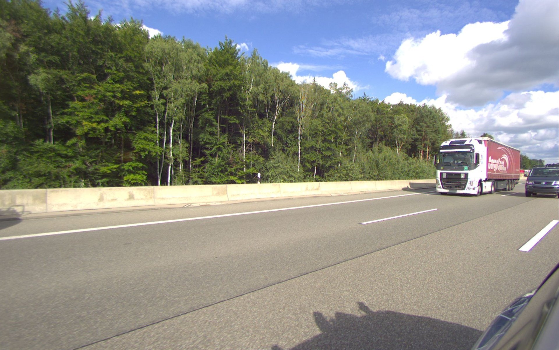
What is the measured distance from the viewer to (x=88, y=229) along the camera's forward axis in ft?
24.2

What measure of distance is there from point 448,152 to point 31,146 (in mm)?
34364

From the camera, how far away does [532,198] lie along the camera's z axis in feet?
57.1

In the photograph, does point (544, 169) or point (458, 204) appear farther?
point (544, 169)

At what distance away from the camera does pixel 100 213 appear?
9.99 meters

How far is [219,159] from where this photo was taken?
37.7 meters

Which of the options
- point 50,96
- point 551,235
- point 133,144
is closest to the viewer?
point 551,235

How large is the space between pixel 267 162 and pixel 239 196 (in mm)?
29752

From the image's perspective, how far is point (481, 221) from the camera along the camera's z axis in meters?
8.85

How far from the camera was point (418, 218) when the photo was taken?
9.51 meters

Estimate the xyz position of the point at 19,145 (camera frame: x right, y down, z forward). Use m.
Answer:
(-22.02, -2.20, 24.83)

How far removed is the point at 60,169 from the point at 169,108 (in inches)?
440

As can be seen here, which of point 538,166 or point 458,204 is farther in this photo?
point 538,166

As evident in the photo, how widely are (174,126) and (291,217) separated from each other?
3132 cm

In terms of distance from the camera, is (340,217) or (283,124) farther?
(283,124)

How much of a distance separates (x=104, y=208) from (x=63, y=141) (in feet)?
82.7

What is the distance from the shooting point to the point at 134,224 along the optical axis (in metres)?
8.13

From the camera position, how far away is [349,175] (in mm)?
49625

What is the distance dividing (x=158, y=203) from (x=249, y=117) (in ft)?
107

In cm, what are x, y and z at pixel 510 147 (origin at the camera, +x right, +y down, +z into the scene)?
(2069, -206, 2547)

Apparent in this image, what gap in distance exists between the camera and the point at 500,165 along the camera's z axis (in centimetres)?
2261

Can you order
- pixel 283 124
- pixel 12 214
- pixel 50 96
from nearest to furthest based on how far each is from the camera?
pixel 12 214 < pixel 50 96 < pixel 283 124

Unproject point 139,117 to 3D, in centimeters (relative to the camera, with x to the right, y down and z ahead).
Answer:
(-1417, -543, 3017)
